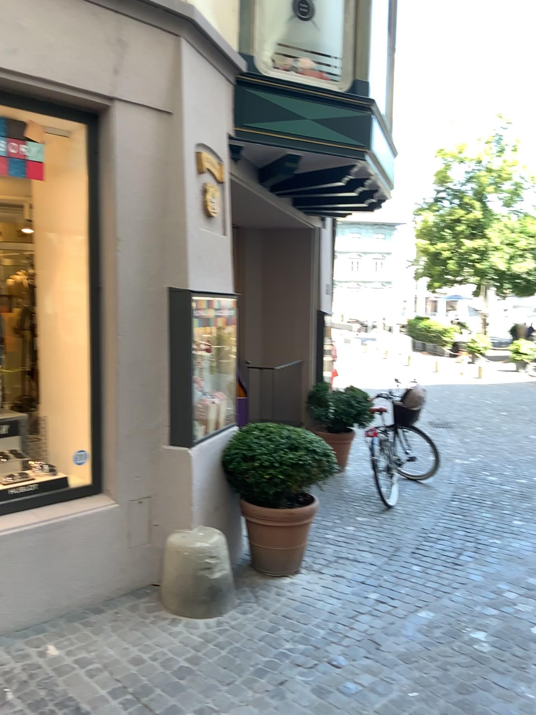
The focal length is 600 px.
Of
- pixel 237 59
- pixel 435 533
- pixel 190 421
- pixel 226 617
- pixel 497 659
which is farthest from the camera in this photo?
pixel 435 533

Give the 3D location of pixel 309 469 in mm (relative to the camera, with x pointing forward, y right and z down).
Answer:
(3947, 270, 754)

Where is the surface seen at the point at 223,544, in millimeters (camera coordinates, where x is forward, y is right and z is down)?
(3643, -280, 1157)

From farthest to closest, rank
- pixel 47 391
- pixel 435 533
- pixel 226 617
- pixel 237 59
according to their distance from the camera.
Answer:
1. pixel 435 533
2. pixel 237 59
3. pixel 47 391
4. pixel 226 617

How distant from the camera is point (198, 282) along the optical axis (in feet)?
12.4

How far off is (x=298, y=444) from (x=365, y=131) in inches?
106

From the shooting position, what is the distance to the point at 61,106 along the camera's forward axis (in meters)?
3.24

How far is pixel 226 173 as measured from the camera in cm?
420

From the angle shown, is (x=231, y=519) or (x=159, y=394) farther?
(x=231, y=519)

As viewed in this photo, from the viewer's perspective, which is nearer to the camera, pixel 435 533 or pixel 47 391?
pixel 47 391

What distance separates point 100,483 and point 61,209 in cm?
169

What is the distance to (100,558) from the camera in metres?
3.48

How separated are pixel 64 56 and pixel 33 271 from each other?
139cm

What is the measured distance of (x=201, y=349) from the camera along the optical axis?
4.05m

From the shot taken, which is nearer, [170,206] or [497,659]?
[497,659]

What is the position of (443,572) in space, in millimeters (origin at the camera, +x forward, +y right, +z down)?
(4105, 1205, 1496)

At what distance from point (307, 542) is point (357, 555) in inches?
16.3

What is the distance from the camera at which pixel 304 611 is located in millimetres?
3518

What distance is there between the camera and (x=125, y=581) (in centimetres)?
360

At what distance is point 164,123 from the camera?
11.6 feet

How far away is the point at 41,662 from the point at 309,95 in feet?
13.7

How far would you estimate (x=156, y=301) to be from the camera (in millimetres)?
3594

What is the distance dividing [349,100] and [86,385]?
3102 mm
